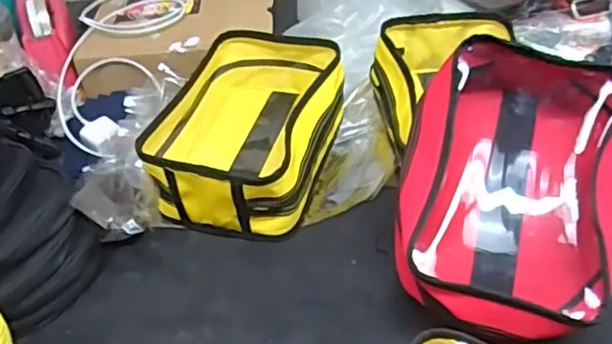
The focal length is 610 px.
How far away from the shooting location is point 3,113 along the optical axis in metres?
0.746

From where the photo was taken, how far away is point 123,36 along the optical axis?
85.2 cm

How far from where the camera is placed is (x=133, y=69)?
0.814 meters

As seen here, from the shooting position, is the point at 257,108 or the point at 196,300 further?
the point at 257,108

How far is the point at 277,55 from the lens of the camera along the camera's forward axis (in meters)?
0.764

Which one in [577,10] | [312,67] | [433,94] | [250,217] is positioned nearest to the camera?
[433,94]

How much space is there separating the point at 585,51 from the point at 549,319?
472mm

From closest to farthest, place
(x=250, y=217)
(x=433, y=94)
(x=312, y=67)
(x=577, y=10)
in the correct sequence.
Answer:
1. (x=433, y=94)
2. (x=250, y=217)
3. (x=312, y=67)
4. (x=577, y=10)

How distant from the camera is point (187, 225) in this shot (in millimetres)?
648

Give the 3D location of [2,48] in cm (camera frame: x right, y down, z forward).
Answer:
(-40.4, -16.4, 80.7)

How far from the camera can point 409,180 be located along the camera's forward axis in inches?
20.50

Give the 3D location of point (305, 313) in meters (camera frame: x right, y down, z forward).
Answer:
(0.000, 0.128, 0.550)

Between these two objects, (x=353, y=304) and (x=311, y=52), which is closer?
(x=353, y=304)

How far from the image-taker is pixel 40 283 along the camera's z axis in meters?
0.557

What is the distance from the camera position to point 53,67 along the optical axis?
81.6 centimetres

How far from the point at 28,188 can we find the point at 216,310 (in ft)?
0.746

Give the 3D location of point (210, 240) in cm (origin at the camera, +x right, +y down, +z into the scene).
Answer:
(-10.0, 7.1, 63.0)

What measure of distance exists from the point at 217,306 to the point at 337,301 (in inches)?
4.46

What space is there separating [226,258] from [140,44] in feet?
1.246

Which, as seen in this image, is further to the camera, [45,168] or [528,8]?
[528,8]

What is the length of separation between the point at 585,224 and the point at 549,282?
0.058m

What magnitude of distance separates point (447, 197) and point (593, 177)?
0.128 m

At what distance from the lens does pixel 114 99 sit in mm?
798
